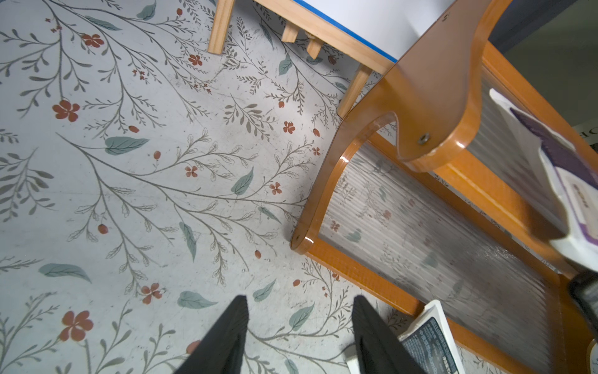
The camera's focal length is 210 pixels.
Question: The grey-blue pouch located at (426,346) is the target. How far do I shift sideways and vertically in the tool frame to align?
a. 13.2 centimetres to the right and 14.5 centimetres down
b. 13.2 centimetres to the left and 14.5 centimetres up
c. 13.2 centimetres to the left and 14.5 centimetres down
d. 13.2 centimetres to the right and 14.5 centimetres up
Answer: a. 13.2 centimetres to the right and 14.5 centimetres down

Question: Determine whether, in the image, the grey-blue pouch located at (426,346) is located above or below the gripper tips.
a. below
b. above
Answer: a. below

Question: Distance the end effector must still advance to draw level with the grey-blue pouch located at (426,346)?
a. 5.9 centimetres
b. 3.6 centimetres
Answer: a. 5.9 centimetres

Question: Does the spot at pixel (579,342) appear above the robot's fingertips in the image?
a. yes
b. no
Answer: b. no

